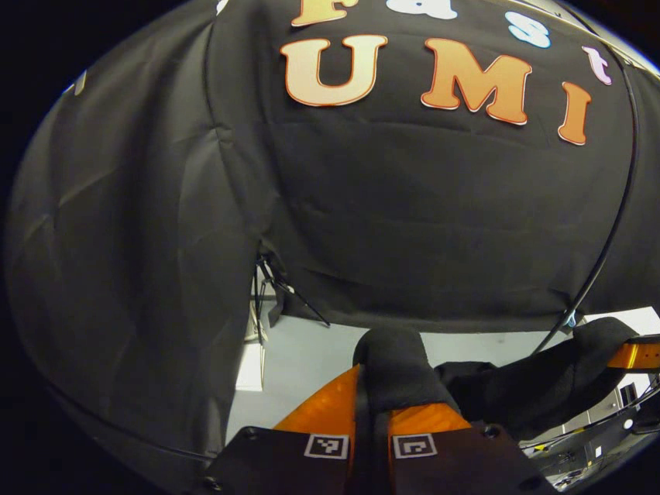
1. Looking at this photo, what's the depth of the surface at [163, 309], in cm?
about 60.7 centimetres
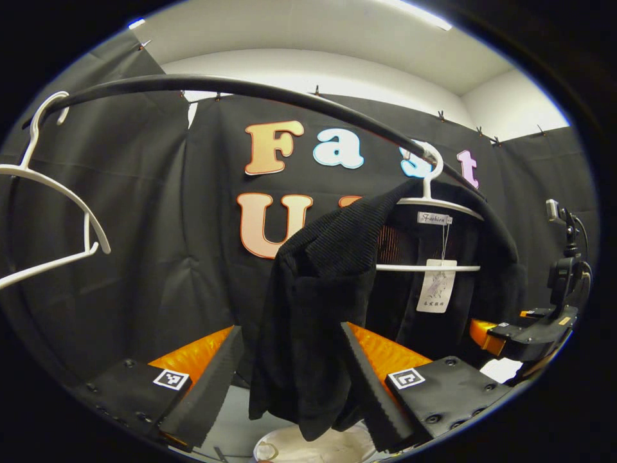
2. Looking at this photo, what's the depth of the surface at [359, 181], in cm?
about 87.2 centimetres
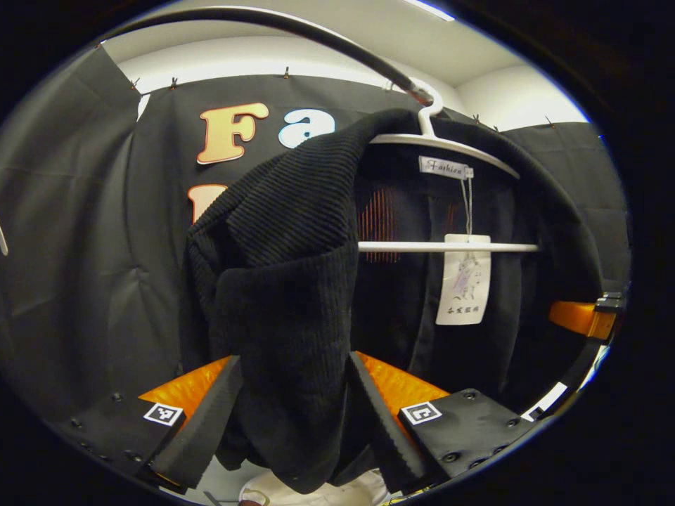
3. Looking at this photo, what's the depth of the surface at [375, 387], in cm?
about 9.6 centimetres
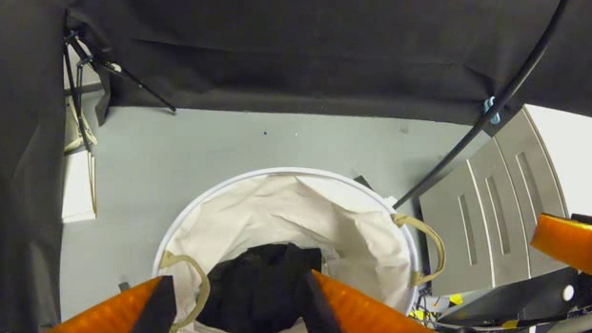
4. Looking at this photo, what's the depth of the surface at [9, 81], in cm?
about 48.1 centimetres
